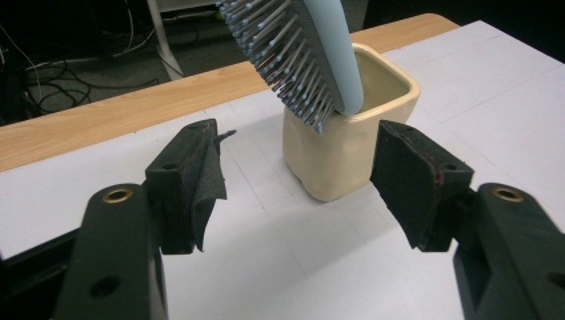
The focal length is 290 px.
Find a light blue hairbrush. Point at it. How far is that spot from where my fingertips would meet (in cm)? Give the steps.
Where the fingertips would meet: at (295, 147), depth ~ 10.8 cm
Light blue hairbrush: at (303, 51), depth ~ 12.8 cm
Ahead = object depth - fingertip depth = 12.8 - 10.8 = 2.0 cm
Right of the fingertips ~ 0.4 cm
Down from the fingertips ~ -4.4 cm
Total distance = sqrt(ahead**2 + right**2 + down**2) = sqrt(2.0**2 + 0.4**2 + (-4.4)**2) = 4.8 cm
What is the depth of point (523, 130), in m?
0.35
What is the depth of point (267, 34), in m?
0.12
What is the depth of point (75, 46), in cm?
141.9
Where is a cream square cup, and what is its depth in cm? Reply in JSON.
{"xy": [347, 143], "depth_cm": 20.1}
